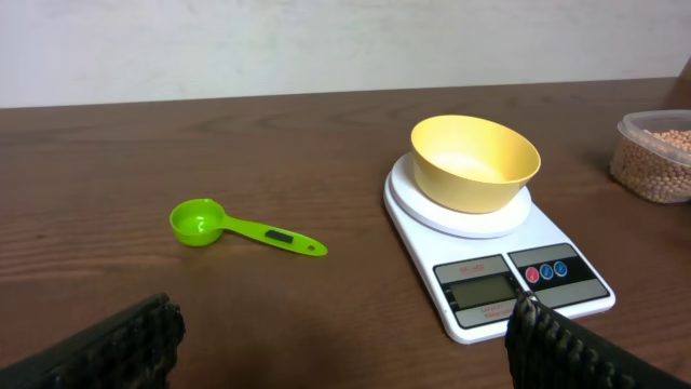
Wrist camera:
Do you think the spot at pixel column 675, row 178 or the spot at pixel column 108, row 269 is closer to the camera?
The spot at pixel column 108, row 269 is closest.
How far into the scene is the spot at pixel column 111, row 307, counting from the camera?
0.263 m from the camera.
Estimate the camera's range to the spot at pixel column 156, row 56.
It's about 0.513 m away.
I need to know which is nearer the camera, the spot at pixel column 317, row 255 or the spot at pixel column 296, row 143.
Closer: the spot at pixel column 317, row 255
What's the as-the-crow-flies distance from the spot at pixel column 418, row 50 to the spot at pixel column 675, row 178?
About 0.410 m apart.
Work out how far the spot at pixel column 418, row 50 is from the camera's viewpoint.
0.619 m or so.
